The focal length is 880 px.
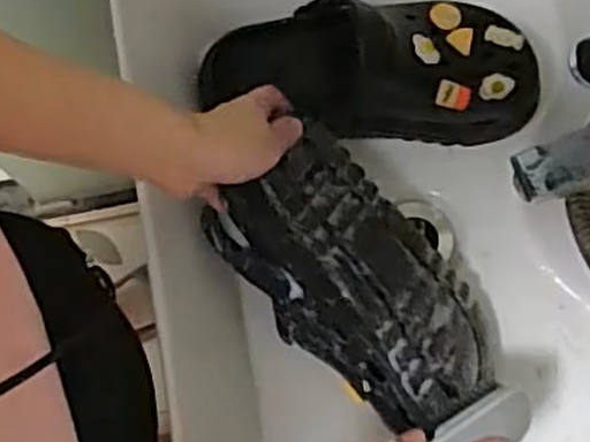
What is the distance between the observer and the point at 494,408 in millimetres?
519

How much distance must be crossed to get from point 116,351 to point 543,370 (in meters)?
0.298

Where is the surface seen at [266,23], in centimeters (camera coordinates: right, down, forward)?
(-2.0, -14.3, 63.6)

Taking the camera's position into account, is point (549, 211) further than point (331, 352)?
Yes

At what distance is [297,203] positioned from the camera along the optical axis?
0.541m

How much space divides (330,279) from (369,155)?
166 millimetres

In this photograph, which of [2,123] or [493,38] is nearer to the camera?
[2,123]

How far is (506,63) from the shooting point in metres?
0.615

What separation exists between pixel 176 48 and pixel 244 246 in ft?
0.567

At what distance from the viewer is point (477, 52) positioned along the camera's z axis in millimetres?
615

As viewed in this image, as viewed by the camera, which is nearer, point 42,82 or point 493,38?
point 42,82

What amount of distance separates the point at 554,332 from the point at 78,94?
38.2 cm

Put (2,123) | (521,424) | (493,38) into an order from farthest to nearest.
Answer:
1. (493,38)
2. (521,424)
3. (2,123)

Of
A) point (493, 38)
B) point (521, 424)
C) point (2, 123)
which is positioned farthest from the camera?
point (493, 38)

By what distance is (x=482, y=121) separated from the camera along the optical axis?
0.632 metres

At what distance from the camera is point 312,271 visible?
543 mm

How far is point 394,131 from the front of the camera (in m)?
0.662

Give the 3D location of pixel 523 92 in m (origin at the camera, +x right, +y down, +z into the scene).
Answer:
(0.161, -0.090, 0.618)

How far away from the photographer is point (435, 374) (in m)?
0.551

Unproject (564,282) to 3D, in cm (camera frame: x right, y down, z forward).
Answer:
(19.5, 4.5, 64.0)

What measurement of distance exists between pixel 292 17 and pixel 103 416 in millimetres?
304

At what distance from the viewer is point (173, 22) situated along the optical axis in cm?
63.3

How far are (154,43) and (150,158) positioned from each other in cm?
19.2
